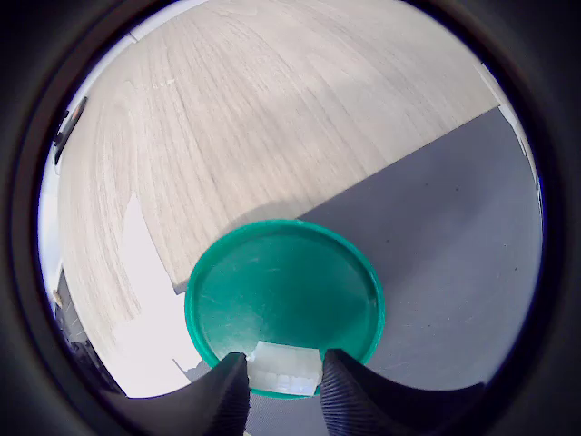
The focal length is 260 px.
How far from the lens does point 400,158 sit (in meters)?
0.11

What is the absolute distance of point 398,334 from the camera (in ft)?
0.34

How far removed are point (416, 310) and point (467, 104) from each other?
14.8 centimetres

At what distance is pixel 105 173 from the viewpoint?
0.12m

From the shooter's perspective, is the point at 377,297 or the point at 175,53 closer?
the point at 377,297

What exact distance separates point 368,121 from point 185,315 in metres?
0.13

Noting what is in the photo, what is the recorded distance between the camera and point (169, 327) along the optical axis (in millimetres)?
108

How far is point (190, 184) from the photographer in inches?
4.43

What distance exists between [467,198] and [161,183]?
0.539ft

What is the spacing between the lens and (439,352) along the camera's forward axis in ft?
0.32

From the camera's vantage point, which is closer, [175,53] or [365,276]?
[365,276]

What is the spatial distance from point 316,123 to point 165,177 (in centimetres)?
7.9

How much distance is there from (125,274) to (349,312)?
0.399 feet

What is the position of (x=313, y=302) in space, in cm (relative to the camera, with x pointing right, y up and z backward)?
(0.9, -3.2, -10.4)

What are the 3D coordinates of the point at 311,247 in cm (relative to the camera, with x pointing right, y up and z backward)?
(0.8, -0.9, -10.6)

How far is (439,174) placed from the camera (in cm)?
10.7

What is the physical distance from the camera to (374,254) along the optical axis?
0.11 metres

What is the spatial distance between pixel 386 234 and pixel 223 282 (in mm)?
73

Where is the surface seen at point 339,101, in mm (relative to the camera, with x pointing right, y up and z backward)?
(23, 62, -112)

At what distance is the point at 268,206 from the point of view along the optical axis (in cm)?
11.0
